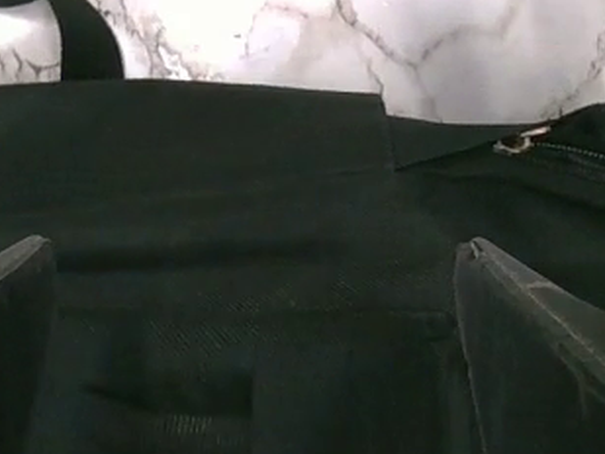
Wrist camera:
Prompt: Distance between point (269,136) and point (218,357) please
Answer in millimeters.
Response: 74 millimetres

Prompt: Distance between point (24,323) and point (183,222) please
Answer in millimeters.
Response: 84 millimetres

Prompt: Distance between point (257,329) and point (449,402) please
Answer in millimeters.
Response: 50 millimetres

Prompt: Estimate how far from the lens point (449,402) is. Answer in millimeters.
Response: 192 millimetres

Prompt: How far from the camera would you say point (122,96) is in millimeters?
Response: 251 millimetres

